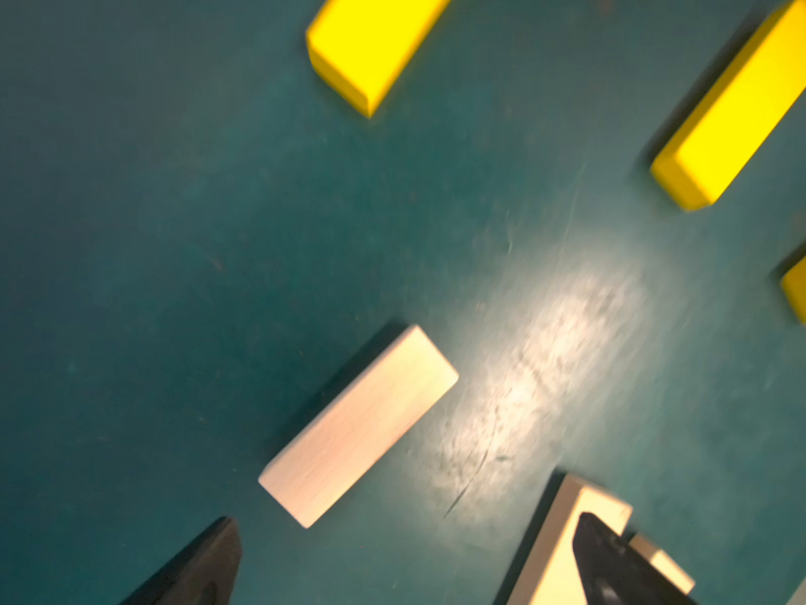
**Tell me how far into the scene the yellow bar located at x=366, y=36 sits, measured from the camera.**
~0.125m.

**How far must the fingertips go to be at the yellow block located at x=755, y=91?**
~0.217m.

**The gripper must shift which way to line up with the yellow bar located at x=366, y=36, left or right?**
Left.

